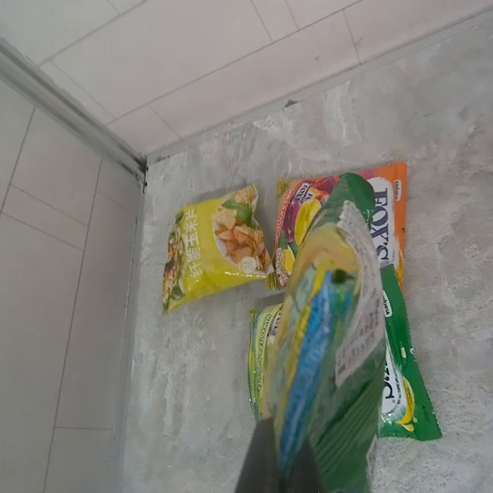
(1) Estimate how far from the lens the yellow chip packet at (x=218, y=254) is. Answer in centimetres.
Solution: I'd say 45.8 centimetres.
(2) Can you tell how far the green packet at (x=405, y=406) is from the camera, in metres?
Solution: 0.336 metres.
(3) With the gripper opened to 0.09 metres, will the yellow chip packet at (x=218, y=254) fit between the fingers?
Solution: No.
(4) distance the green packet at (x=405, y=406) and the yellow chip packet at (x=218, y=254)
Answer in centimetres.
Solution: My estimate is 23.8 centimetres.
